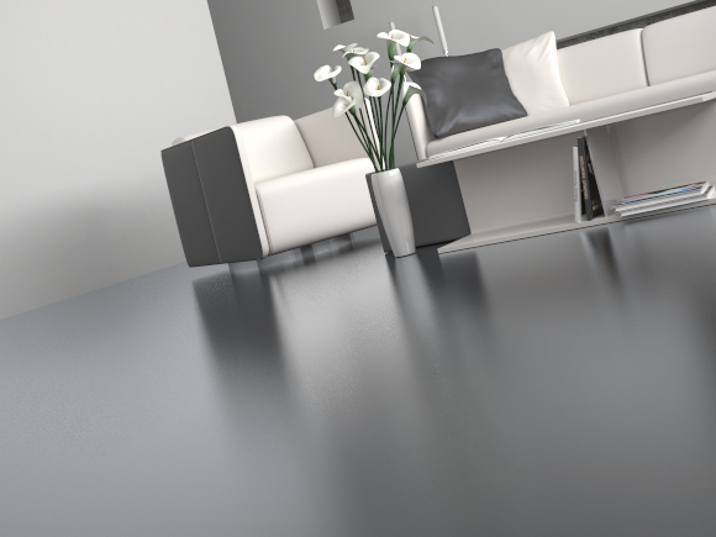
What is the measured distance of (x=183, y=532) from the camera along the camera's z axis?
1.31 metres

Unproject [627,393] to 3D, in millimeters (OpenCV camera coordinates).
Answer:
(347, 158, 1447)

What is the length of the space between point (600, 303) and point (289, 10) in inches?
285

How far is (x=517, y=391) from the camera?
5.22ft

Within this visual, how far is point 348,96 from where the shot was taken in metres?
3.74

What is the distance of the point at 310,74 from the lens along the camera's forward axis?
29.4 feet

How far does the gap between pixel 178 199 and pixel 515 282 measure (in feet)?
10.0

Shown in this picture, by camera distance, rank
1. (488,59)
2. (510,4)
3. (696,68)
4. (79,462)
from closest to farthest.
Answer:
(79,462)
(696,68)
(488,59)
(510,4)

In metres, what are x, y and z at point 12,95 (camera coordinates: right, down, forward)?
(-1.97, -0.98, 6.08)

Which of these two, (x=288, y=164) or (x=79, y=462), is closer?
(x=79, y=462)

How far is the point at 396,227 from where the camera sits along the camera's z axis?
3.90 metres

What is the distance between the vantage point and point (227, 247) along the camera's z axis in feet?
16.6

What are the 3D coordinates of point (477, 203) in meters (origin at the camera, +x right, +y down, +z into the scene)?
(0.43, -0.24, 3.92)

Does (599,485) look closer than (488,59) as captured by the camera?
Yes

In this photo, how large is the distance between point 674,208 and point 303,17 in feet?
19.8

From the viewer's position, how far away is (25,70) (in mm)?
6177

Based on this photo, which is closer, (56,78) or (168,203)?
(56,78)

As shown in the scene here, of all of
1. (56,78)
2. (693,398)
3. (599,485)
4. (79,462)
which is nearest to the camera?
(599,485)

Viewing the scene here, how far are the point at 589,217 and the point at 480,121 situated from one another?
2.38 m

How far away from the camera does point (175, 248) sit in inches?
276

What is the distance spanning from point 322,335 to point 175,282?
9.81 feet

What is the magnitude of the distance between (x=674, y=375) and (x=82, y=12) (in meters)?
5.82

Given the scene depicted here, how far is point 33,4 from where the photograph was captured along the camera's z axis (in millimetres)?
6287
